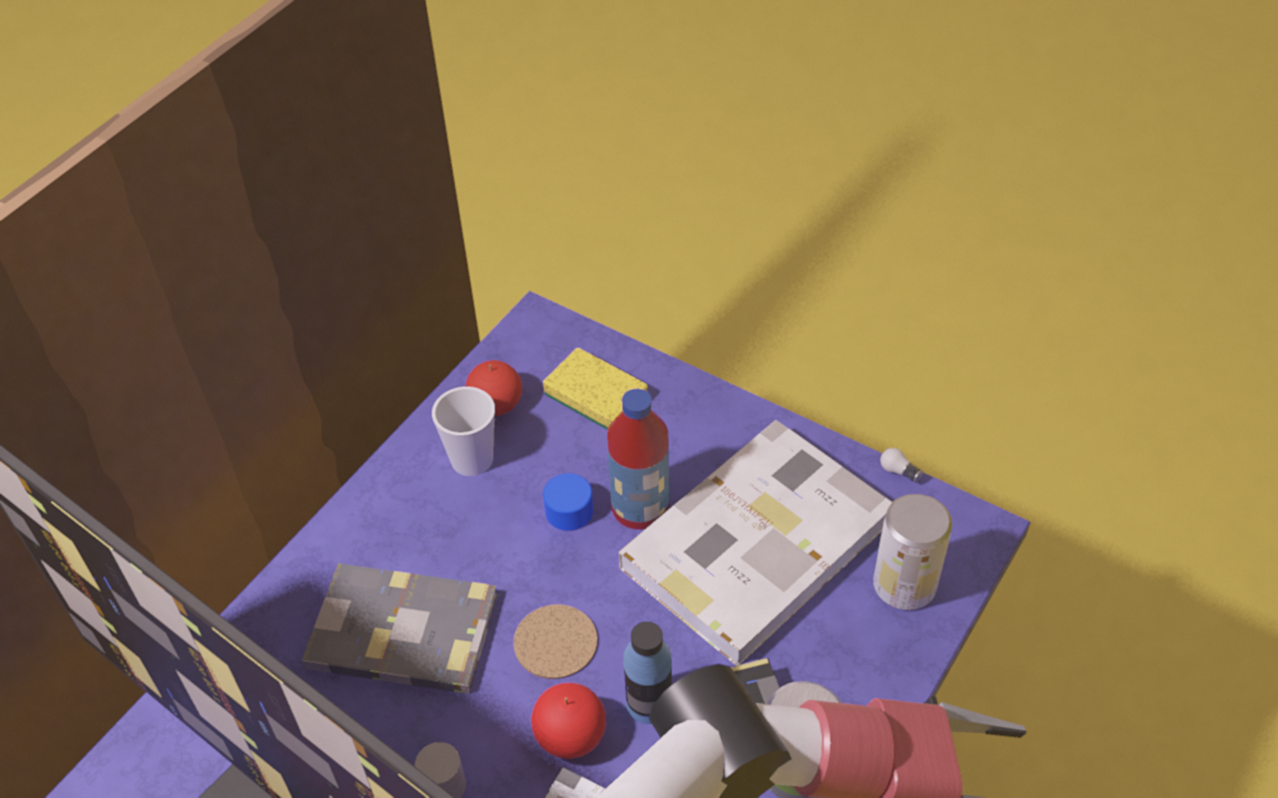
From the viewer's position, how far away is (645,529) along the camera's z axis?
156.2cm

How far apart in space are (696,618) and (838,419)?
1025mm

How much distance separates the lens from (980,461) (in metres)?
2.366

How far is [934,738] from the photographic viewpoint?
109.9 cm

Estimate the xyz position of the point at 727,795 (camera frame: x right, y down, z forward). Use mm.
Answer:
(64, 287, 1033)

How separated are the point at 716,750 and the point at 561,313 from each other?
854 mm

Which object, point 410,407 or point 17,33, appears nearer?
point 410,407

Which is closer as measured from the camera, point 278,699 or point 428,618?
point 278,699

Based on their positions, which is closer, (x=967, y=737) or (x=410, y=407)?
(x=410, y=407)

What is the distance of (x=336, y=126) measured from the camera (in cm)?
151.1

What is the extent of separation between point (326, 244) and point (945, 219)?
1497 millimetres

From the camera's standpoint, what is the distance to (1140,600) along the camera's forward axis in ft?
7.176

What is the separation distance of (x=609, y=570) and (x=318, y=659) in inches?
12.42

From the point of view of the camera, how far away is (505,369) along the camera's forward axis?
5.383 ft

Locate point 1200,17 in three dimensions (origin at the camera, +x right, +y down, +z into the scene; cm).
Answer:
(123.3, -83.8, 313.7)

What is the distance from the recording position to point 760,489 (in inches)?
61.19

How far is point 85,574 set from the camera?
46.14 inches
